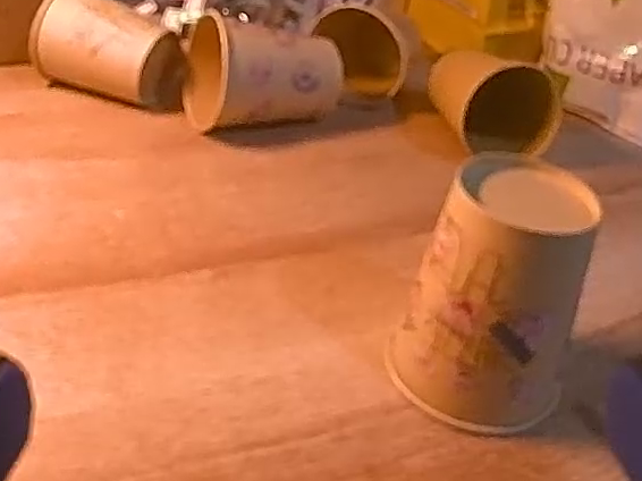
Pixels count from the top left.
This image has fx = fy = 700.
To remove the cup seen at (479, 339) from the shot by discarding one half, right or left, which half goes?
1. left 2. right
2.

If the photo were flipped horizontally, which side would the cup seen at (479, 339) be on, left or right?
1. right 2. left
2.

